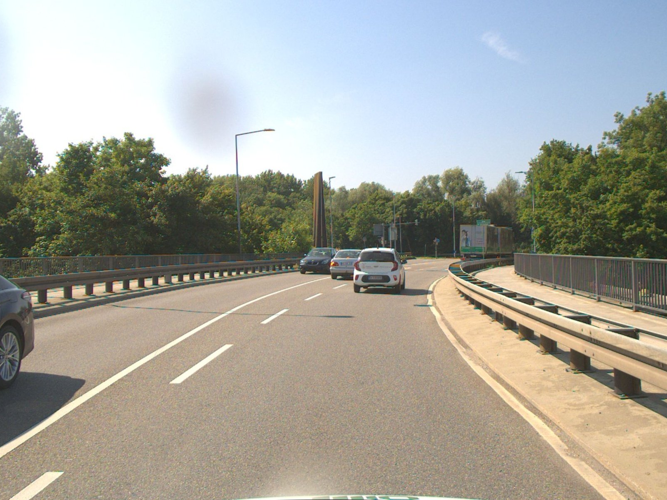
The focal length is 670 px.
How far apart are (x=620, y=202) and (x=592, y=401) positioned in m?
52.4

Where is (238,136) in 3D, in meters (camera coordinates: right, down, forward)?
(-6.22, -7.03, 43.90)

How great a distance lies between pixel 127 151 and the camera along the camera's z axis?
45.5 metres

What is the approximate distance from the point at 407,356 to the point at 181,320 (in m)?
6.18

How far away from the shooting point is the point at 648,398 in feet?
20.7

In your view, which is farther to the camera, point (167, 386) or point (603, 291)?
point (603, 291)

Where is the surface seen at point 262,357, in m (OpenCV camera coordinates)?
(-1.01, 1.46, 9.53)

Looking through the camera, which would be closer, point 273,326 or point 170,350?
point 170,350

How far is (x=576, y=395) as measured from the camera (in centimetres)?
672

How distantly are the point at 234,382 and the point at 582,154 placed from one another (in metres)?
64.6

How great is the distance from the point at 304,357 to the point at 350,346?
1280 mm

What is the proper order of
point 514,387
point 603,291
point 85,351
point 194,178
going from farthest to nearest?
1. point 194,178
2. point 603,291
3. point 85,351
4. point 514,387

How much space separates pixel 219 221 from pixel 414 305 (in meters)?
27.4

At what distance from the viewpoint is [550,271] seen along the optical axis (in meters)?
20.9

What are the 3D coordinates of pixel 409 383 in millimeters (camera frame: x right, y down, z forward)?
(894, 1492, 7921)

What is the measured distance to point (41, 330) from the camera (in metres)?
8.06

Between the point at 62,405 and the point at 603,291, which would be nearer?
the point at 62,405

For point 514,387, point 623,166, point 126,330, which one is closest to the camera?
point 514,387

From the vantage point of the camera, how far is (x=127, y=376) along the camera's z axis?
811 centimetres

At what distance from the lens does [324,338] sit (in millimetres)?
11474

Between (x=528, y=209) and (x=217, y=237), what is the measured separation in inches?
1480

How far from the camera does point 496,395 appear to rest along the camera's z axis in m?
7.20

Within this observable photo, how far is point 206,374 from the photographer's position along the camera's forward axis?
829 cm
